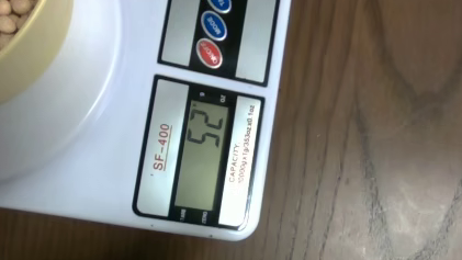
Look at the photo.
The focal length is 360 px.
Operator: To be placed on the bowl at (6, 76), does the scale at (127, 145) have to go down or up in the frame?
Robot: up
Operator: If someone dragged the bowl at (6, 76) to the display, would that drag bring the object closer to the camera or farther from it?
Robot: farther
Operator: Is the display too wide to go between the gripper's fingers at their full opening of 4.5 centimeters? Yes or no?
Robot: no
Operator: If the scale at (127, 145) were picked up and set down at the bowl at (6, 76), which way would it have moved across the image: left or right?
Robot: left
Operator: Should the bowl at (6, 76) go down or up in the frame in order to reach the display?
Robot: down
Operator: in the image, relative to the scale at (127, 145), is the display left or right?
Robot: right
